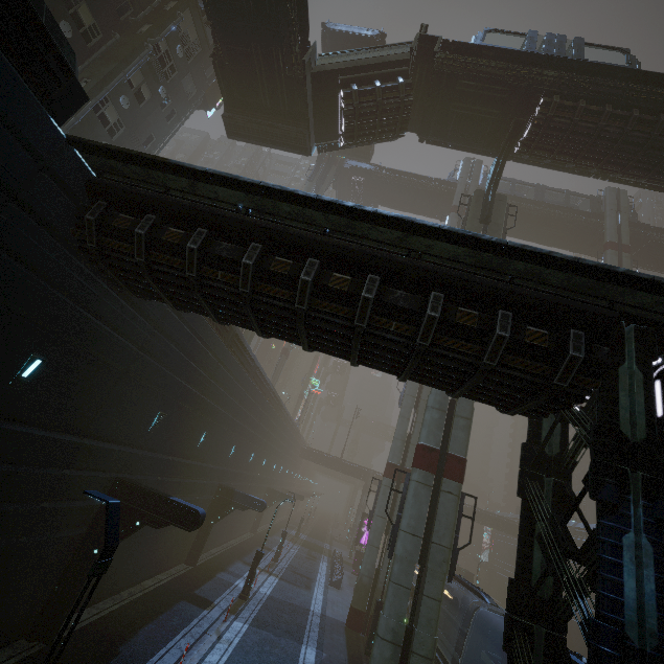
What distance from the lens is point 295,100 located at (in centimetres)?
1989

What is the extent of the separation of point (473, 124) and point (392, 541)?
23.3 meters

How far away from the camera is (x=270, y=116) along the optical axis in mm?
21253

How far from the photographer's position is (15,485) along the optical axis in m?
8.67

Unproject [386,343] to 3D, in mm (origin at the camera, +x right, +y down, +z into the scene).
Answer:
(1169, 251, 7222)

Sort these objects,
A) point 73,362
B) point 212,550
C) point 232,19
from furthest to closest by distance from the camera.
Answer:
point 212,550 → point 232,19 → point 73,362

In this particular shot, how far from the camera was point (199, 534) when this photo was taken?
72.3ft

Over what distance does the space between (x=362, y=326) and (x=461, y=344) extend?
2.02 meters

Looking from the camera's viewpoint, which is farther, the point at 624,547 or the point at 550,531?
the point at 550,531

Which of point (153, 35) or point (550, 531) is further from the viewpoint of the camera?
point (153, 35)

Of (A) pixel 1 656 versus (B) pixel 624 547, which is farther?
(A) pixel 1 656

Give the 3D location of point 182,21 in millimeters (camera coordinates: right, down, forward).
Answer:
(-9230, -19135, 20610)

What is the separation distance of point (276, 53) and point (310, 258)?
685 inches

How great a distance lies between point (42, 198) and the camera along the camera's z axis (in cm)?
731

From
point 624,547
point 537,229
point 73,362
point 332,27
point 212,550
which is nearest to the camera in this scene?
point 624,547

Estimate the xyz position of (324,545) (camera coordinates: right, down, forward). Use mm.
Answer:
(-1071, 30377, 47663)

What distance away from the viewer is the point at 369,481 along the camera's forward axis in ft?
184

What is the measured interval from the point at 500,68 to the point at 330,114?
959 centimetres

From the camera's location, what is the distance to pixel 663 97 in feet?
55.4

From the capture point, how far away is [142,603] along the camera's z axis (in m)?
15.0

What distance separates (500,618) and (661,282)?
53.2 ft

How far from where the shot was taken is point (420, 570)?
13.1 metres

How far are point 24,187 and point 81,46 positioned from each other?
56.3ft
